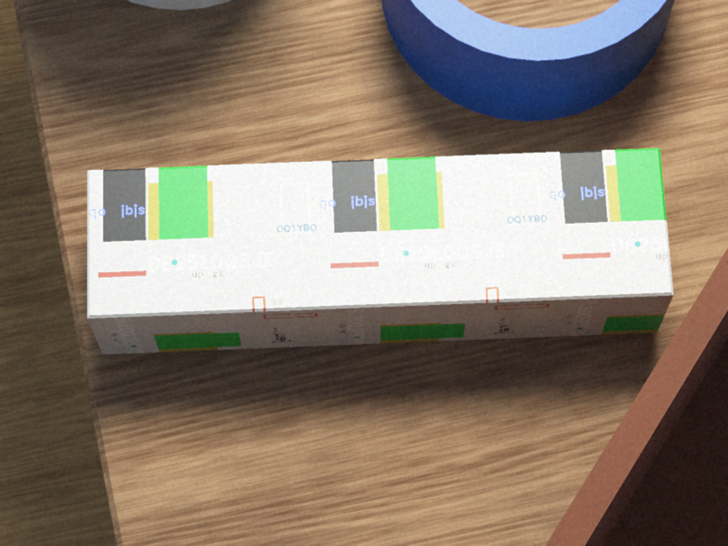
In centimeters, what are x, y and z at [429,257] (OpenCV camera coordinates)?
(1.9, -0.5, 63.1)

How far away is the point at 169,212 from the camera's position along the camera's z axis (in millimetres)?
636

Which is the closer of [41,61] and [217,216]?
[217,216]

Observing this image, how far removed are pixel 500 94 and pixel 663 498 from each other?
0.449 feet

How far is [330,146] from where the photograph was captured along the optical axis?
68.6 centimetres

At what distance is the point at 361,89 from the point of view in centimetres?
69.2

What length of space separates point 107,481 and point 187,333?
53 millimetres

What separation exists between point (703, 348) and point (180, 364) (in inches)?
10.31

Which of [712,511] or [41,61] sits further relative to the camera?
[41,61]

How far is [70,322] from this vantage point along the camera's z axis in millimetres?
1462

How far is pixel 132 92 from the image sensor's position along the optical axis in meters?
0.69

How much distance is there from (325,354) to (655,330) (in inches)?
4.09

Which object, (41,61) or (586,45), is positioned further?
(41,61)

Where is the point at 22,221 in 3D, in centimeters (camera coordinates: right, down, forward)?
(-24.1, -3.6, 148.6)

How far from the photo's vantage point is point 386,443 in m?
0.65

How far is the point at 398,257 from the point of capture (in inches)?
24.86

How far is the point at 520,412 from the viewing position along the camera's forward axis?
0.66 metres

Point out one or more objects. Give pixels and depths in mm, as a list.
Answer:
- box (377, 251): 632 mm
